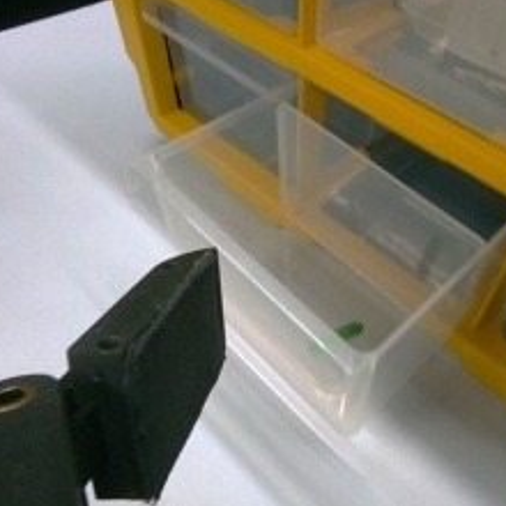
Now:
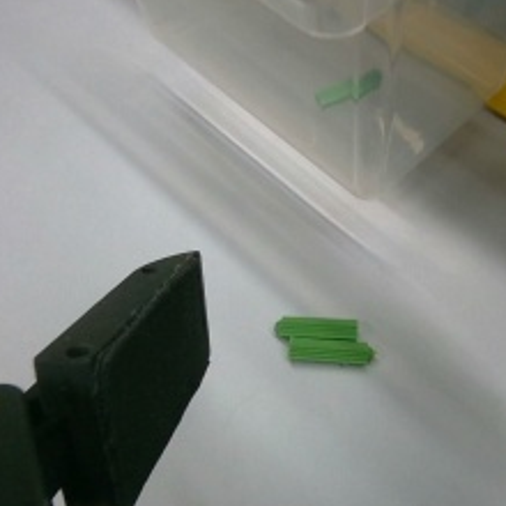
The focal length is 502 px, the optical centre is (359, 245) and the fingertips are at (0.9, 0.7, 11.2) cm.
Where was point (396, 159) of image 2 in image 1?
[379, 393]
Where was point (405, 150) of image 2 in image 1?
[387, 386]
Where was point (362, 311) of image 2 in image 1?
out of view
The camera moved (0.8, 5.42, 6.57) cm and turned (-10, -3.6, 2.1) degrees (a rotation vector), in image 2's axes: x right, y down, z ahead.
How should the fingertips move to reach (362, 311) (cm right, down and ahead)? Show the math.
Same point in image 1: out of view, so can't triangulate
Depth by eye ≈ 15.8 cm
Right of the camera = (x - centre x) × depth / focal length = (362 - 359) × 15.8 / 502 = 0.1 cm
Down from the camera = (y - centre y) × depth / focal length = (311 - 245) × 15.8 / 502 = 2.1 cm
From the fingertips = (right, down, depth) - fingertips = (0.1, 2.1, 15.8) - (0.9, 0.7, 11.2) = (-0.8, 1.4, 4.6) cm
Between the fingers? no
